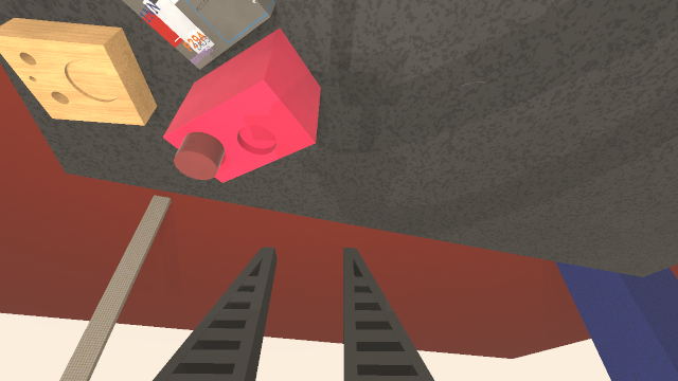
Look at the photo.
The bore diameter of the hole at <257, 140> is 3.0 centimetres.
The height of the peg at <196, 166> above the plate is 2.1 centimetres.
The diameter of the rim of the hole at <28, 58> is 1.0 centimetres.
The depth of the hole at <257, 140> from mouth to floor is 0.7 centimetres.
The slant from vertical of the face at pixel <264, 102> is 90 degrees.
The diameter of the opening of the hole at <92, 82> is 3.8 centimetres.
